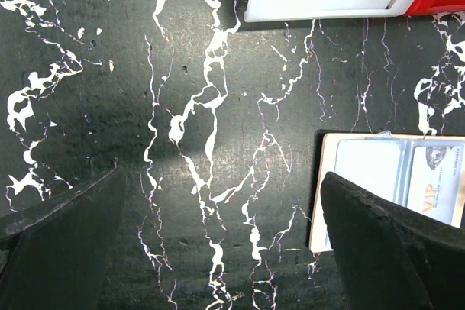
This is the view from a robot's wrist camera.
(1) How far is the open wallet at <327, 153> from my fingertips?
A) 0.151 m B) 0.249 m
Solution: A) 0.151 m
(2) How far is the silvery card at <435, 182> from my fingertips?
A) 0.248 m B) 0.091 m C) 0.150 m
Solution: A) 0.248 m
